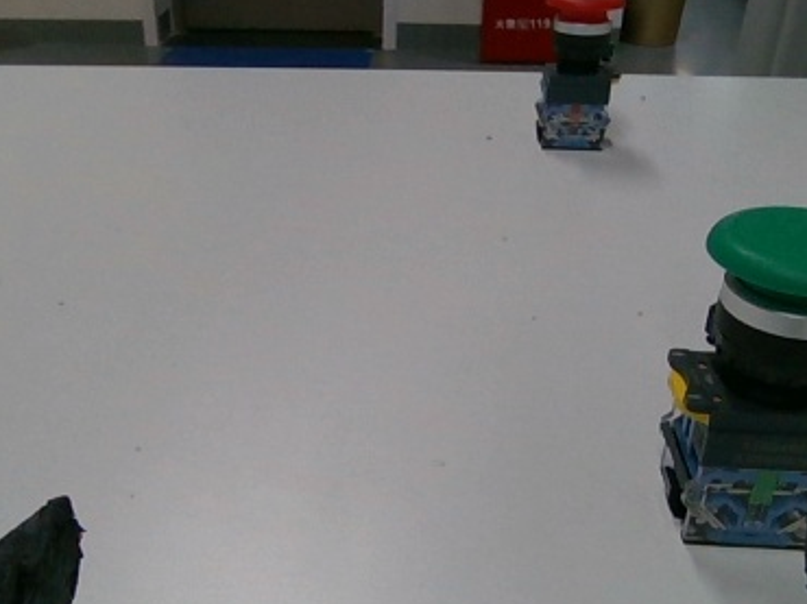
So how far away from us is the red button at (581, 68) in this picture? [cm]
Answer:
43.3
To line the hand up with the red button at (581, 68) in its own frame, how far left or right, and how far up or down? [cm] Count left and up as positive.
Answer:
[-10.2, -3.4]
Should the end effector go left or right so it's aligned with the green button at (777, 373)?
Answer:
right
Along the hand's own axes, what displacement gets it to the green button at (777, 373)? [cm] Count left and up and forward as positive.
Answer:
[-7.7, -2.6, 7.2]
